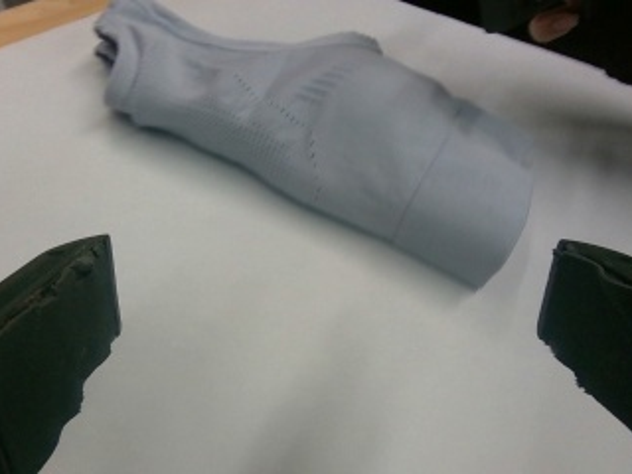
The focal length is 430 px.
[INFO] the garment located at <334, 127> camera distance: 24.6 centimeters
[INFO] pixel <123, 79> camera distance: 26.9 centimeters
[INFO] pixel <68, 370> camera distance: 6.9 centimeters
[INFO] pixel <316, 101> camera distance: 24.8 centimeters
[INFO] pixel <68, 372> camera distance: 6.9 centimeters
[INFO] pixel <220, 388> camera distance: 18.5 centimeters
